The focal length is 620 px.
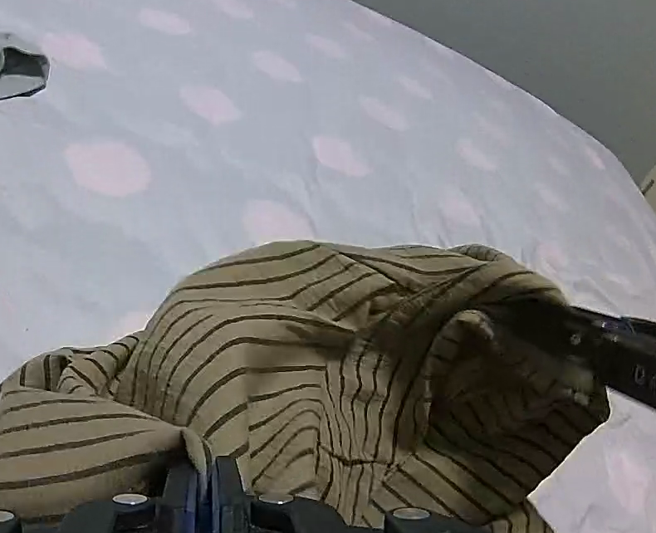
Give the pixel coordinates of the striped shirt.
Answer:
[289, 351]

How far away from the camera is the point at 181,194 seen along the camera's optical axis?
425mm

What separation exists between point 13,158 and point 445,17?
1.65 metres

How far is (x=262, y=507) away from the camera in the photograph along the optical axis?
0.326 ft

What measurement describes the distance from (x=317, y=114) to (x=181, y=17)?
20.7 cm

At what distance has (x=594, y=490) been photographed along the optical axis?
1.478 ft

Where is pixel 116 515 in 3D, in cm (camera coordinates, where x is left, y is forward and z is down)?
(3.3, 8.8, 4.0)

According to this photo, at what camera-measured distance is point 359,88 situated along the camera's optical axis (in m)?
0.76

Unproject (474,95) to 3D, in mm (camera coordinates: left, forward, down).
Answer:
(-269, 1037, -303)

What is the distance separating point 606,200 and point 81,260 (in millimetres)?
981

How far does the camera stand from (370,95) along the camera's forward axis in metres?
0.76

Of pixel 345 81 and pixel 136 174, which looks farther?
pixel 345 81

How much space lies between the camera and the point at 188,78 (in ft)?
1.83

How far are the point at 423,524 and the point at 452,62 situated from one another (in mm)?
1153

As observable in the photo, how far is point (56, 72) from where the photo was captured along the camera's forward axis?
18.07 inches

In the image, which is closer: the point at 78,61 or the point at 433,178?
the point at 78,61

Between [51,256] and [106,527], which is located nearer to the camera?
[106,527]

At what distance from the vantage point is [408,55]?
1005mm

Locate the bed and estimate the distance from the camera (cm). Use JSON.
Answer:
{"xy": [190, 45], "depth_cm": 61.4}
